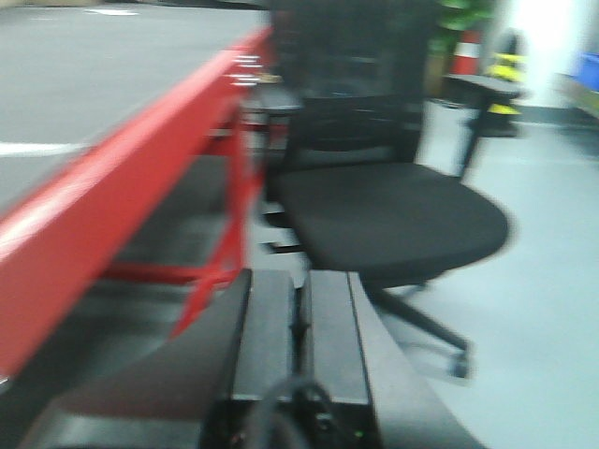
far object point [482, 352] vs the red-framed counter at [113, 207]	point [482, 352]
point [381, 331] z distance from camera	9.7 centimetres
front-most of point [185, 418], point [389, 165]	point [185, 418]
